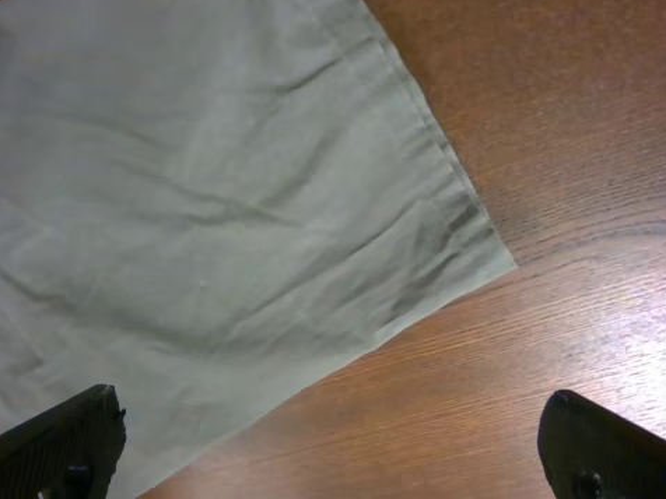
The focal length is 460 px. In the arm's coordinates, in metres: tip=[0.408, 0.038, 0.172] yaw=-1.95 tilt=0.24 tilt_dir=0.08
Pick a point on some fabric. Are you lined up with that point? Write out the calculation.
Fabric: pixel (186, 217)
Spot straight below the gripper: (365, 240)
Error right in the picture ≈ -0.113 m
Error up in the picture ≈ 0.012 m
Picture right, in the arm's axes = (cos(yaw), sin(yaw)) = (cos(-1.95), sin(-1.95)) = (-0.370, -0.929)
Picture up, in the arm's axes = (-sin(yaw), cos(yaw)) = (0.929, -0.370)
Move = error right × picture right + error up × picture up = -0.113 × (-0.370, -0.929) + 0.012 × (0.929, -0.370) = (0.053, 0.101) m
Goal = tip + move = (0.408, 0.038) + (0.053, 0.101) = (0.461, 0.139) m
Distance to move = √(0.053² + 0.101²) = 0.114 m
Lined up (within 0.02 m)? 0.114 ≥ 0.02, so no
